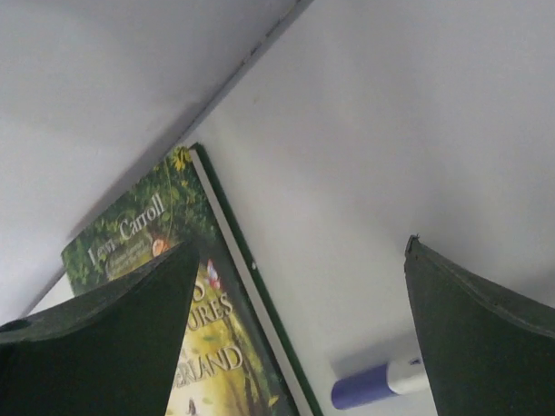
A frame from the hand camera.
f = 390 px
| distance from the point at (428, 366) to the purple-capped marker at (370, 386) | 0.052 m |
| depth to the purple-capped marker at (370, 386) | 0.163 m |
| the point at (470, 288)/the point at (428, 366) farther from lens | the point at (428, 366) |
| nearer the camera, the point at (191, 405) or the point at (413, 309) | the point at (413, 309) |
